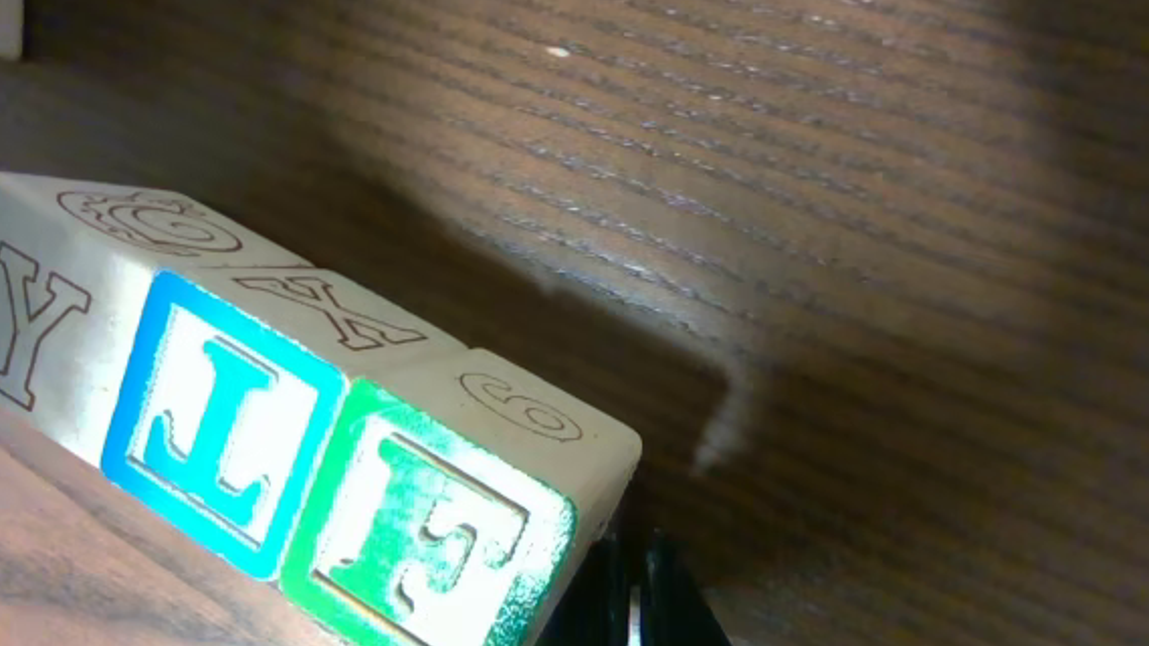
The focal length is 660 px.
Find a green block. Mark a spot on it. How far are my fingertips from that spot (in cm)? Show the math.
Where the fingertips would meet: pixel (616, 593), depth ≈ 9.5 cm
Green block: pixel (433, 537), depth ≈ 7.1 cm
Ahead = object depth − fingertip depth = 7.1 − 9.5 = -2.4 cm
Right of the fingertips ≈ -2.0 cm
Down from the fingertips ≈ -1.5 cm
Straight-line distance = √(ahead² + right² + down²) = √((-2.4)² + (-2.0)² + (-1.5)²) = 3.5 cm
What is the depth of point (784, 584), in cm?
9.2
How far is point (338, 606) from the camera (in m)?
0.074
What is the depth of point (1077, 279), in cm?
7.9
